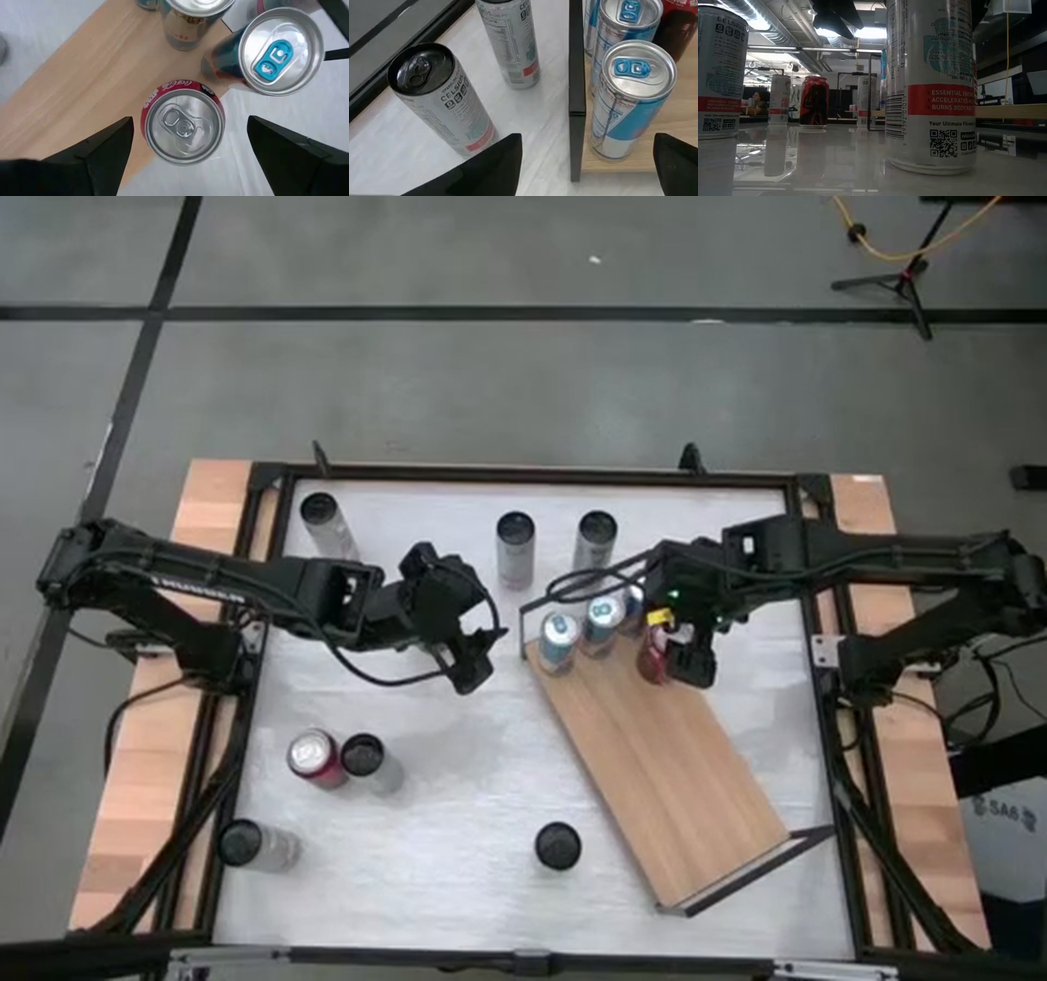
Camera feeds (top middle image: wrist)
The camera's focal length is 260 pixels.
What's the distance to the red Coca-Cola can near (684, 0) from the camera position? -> ~24.7 cm
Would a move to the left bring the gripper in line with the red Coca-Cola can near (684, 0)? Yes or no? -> No
